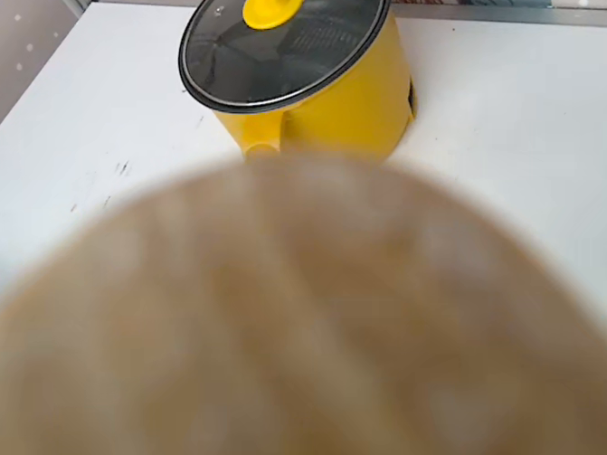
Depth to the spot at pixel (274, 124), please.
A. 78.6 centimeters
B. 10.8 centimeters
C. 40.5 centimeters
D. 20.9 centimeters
C
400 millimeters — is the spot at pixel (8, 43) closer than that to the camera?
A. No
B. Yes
A
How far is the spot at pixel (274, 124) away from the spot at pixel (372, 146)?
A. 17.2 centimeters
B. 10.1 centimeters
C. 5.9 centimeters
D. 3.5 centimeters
B
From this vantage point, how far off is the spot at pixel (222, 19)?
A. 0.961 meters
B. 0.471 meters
B
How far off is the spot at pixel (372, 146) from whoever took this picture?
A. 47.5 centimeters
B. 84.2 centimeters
A
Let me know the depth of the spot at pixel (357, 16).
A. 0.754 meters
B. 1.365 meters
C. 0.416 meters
C
